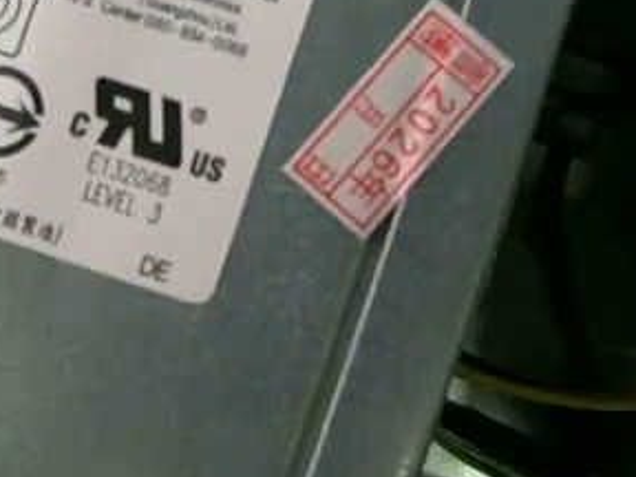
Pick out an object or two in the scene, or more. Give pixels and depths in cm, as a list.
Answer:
- grey power supply (78, 416): 5.4 cm
- red-and-white sticker (400, 118): 5.7 cm

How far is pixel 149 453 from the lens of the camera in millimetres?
54

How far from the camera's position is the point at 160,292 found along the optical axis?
0.055 meters

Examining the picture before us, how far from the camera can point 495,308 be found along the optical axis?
21.3 centimetres

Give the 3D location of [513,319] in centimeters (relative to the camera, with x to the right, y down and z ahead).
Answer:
(4.6, 1.9, 21.3)

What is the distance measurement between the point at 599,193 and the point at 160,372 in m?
0.182

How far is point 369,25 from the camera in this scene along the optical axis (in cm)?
5.7

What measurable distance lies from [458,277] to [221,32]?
0.022 meters

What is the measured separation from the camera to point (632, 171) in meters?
0.219

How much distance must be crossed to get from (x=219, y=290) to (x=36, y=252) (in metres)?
0.012

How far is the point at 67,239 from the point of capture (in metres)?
0.054

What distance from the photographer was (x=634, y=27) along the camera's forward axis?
195 millimetres

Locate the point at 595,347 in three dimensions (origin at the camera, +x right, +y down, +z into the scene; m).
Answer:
(0.066, 0.026, 0.216)

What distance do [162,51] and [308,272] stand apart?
1.7 centimetres

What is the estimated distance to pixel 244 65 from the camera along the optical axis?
0.182ft
